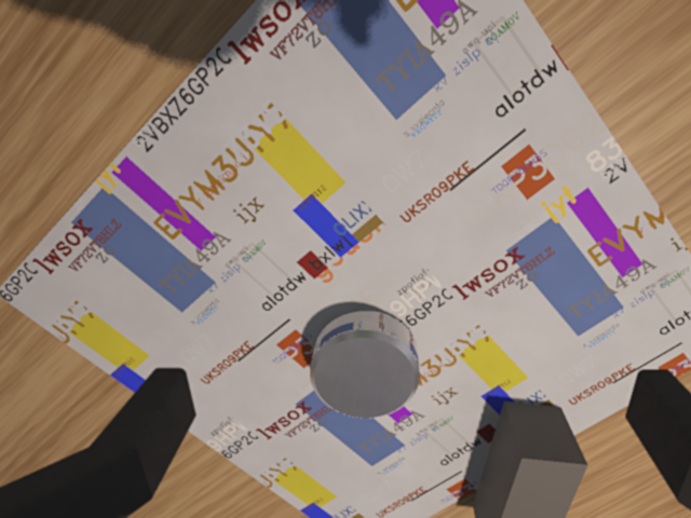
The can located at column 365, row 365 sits 35 centimeters from the camera.
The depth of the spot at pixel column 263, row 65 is 30 centimeters.
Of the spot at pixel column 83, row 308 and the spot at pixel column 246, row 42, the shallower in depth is the spot at pixel column 246, row 42.
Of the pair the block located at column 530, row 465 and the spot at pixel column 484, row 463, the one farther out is the spot at pixel column 484, row 463.
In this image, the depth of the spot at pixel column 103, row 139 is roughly 33 centimeters.
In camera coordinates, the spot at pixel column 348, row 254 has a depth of 35 centimeters.
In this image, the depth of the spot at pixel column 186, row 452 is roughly 45 centimeters.
